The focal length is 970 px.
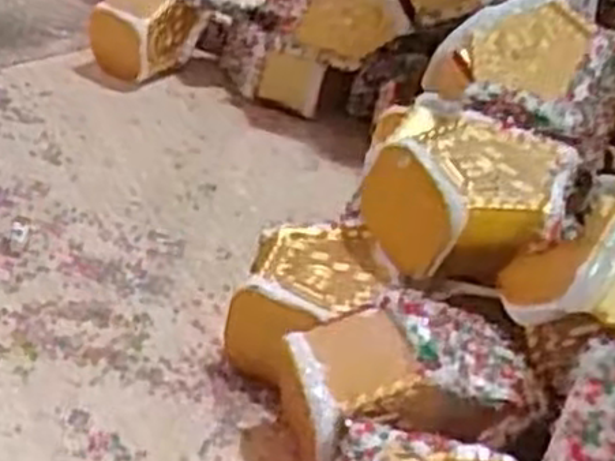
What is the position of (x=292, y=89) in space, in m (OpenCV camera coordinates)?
(-0.010, -0.088, 0.606)

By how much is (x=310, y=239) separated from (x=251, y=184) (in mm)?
117

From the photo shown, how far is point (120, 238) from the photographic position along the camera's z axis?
1.515ft

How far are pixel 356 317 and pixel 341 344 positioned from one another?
1.4cm

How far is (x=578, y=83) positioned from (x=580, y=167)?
0.035 m

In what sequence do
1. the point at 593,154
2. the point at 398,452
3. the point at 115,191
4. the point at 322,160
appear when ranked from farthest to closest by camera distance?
the point at 322,160 → the point at 115,191 → the point at 593,154 → the point at 398,452

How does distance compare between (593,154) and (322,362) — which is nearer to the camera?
(322,362)

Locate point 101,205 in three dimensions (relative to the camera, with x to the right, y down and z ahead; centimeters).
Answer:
(-10.4, -1.2, 48.1)

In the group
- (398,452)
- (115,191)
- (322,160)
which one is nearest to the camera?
(398,452)

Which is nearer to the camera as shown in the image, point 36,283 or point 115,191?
point 36,283

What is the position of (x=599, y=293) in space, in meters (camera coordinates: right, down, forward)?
(0.082, 0.017, 0.308)

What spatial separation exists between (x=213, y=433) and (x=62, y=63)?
332mm

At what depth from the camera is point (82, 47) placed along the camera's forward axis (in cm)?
63.6

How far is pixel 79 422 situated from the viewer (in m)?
0.356

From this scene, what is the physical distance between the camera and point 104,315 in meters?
0.410

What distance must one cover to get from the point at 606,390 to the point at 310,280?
0.372ft

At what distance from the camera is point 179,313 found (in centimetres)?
42.6

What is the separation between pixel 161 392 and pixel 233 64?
29.9cm

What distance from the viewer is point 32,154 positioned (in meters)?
0.510

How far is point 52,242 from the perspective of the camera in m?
0.445

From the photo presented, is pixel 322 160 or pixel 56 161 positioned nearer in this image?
pixel 56 161

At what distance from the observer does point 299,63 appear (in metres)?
0.592

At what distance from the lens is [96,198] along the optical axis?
487 millimetres
